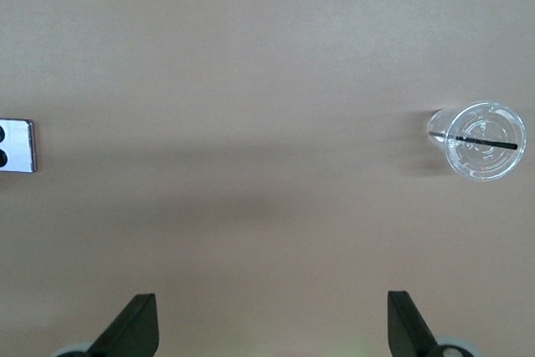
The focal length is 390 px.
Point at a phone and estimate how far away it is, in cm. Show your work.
Position in the image: (9, 142)
Endpoints: (9, 118), (9, 171)
Apparent size = 171 - 118 = 53 px
Real size ≈ 8.6 cm
Depth = focal length · real size / apparent size = 390 · 8.6 / 53 = 63.3 cm
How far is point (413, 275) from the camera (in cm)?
65.8
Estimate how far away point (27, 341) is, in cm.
70.7
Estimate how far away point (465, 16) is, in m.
0.58
